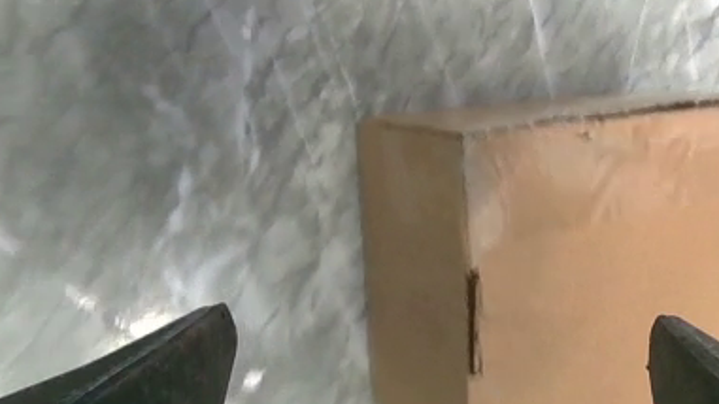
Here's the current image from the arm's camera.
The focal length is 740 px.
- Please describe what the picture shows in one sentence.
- The picture shows a brown cardboard box resting on a grey, scuffed and mottled surface, with dark gripper fingers visible at the lower corners.
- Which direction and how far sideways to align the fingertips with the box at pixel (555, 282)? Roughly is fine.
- Looks like 30 millimetres right.
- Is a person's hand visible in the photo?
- No, it is not.
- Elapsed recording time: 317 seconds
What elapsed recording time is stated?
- The stated elapsed recording time is 317 seconds.
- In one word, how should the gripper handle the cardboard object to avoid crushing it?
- Gently
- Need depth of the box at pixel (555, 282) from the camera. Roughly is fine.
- It's about 208 millimetres away.
